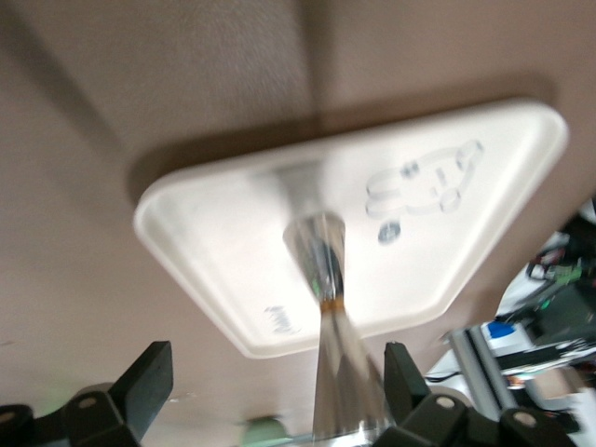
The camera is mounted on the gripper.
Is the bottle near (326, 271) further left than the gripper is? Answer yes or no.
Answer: No.
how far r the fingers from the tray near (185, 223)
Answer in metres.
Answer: 0.090 m.
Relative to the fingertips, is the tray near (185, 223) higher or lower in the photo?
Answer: Higher.
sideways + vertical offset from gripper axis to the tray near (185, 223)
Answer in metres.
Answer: 0.053 m left, 0.061 m up.
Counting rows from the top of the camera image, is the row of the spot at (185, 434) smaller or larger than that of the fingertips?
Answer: Larger.
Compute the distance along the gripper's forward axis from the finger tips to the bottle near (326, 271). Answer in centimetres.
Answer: 4.7 cm.
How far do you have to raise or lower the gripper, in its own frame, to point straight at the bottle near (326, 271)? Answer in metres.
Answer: 0.033 m up.
